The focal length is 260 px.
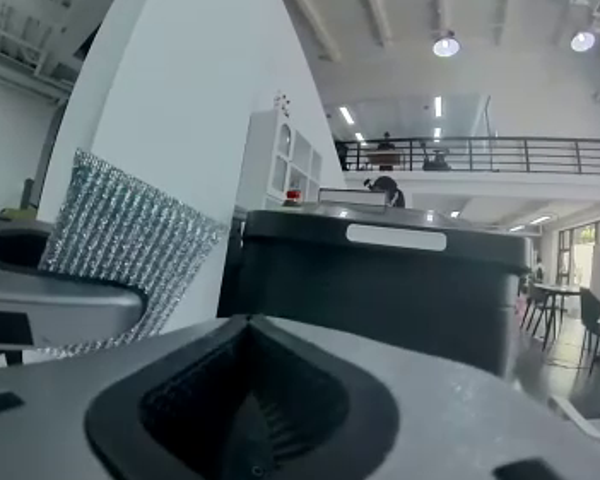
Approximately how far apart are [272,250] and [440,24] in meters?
6.16

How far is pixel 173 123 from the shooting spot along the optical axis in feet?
0.90

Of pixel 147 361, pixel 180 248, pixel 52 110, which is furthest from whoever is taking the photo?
pixel 52 110

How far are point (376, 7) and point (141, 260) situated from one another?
18.808ft

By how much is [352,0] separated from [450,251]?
544.9 cm

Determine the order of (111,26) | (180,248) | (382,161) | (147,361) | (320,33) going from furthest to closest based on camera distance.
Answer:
(382,161) → (320,33) → (111,26) → (180,248) → (147,361)

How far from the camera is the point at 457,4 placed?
326.9cm

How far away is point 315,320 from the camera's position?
0.42 metres

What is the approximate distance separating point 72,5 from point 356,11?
15.865 feet

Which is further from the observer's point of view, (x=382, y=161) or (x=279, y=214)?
(x=382, y=161)

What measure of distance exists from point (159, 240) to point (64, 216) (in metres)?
0.05

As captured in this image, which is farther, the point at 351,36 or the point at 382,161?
the point at 382,161

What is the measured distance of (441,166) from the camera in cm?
563.9

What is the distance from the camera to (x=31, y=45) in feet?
4.28

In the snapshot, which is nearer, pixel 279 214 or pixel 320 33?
pixel 279 214

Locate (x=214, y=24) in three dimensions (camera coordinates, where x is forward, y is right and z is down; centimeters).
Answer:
(29.2, -12.1, -32.8)

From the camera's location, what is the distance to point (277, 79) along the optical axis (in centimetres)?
183.3

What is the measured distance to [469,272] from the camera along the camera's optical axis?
0.39m

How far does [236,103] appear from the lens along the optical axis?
1.226 ft

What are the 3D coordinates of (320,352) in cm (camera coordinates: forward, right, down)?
(8.2, 0.7, 3.6)

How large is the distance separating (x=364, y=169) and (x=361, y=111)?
4.827 feet

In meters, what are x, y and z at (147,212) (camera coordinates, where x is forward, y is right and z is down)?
(0.115, -0.076, -0.012)

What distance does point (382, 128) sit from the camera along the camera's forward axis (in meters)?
6.18
